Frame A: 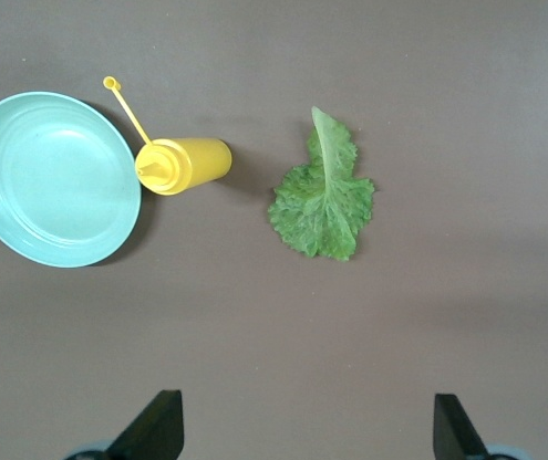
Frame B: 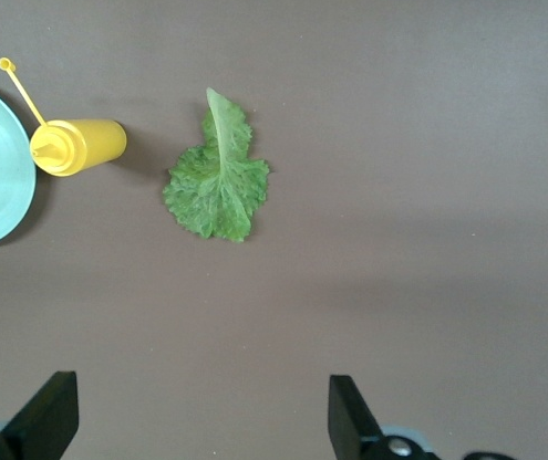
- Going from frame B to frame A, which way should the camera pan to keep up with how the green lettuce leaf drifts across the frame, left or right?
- right
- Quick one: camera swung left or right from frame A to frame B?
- right
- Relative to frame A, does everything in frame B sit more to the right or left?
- left
